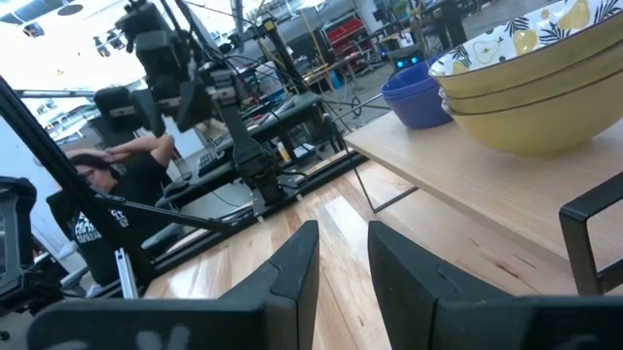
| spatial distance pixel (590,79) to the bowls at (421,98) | 19.1 cm |
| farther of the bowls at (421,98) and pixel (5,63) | Pixel (5,63) |
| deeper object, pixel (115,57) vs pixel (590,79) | Pixel (115,57) |
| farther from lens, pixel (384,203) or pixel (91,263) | Pixel (91,263) |
